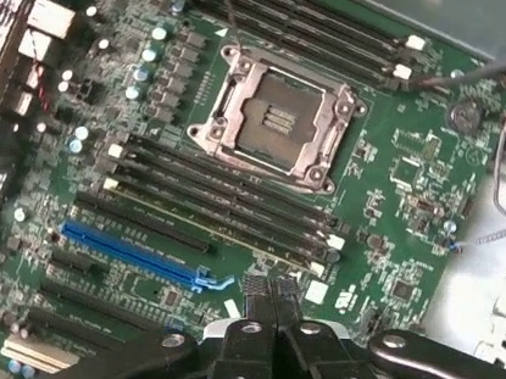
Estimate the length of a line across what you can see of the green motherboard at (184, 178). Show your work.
Real size ~ 28.5 cm
Opposite edges: (34, 133), (447, 259)
Size in the image = sqrt((447 - 34)**2 + (259 - 133)**2) = 432 px
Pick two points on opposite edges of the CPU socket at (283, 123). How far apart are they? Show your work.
Real size ~ 8.4 cm
Opposite edges: (218, 96), (338, 146)
Size in the image = sqrt((338 - 218)**2 + (146 - 96)**2) = 130 px
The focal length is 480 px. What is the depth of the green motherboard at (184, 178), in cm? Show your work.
Depth = focal length * real size / size in the image = 480 * 28.5 / 432 = 31.7 cm
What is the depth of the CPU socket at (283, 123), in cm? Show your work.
Depth = focal length * real size / size in the image = 480 * 8.4 / 130 = 31.0 cm
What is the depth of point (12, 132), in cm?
30.4
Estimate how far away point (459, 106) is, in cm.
31.5
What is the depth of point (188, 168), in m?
0.312
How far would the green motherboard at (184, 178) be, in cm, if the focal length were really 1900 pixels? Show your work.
Depth = focal length * real size / size in the image = 1900 * 28.5 / 432 = 125.3 cm
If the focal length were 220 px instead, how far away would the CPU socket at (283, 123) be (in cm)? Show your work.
Depth = focal length * real size / size in the image = 220 * 8.4 / 130 = 14.2 cm
